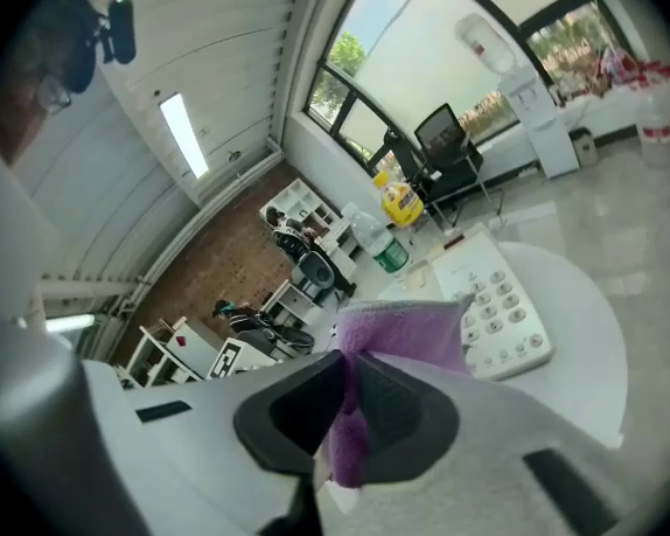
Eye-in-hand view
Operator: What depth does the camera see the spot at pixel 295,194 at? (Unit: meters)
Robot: About 3.233 m.
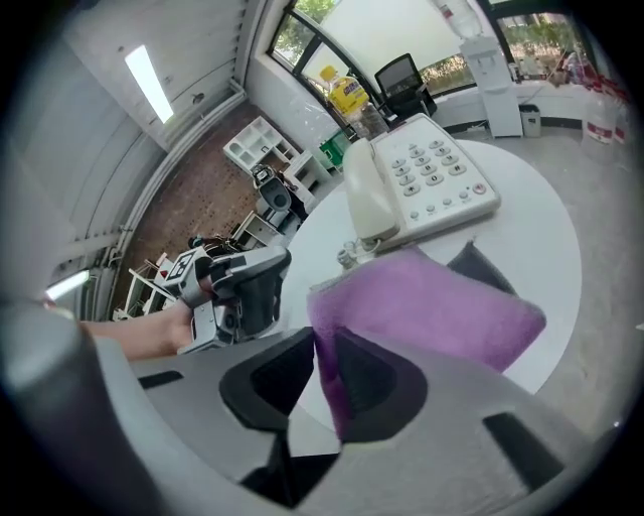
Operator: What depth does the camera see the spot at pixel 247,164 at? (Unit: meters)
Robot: About 2.493 m.
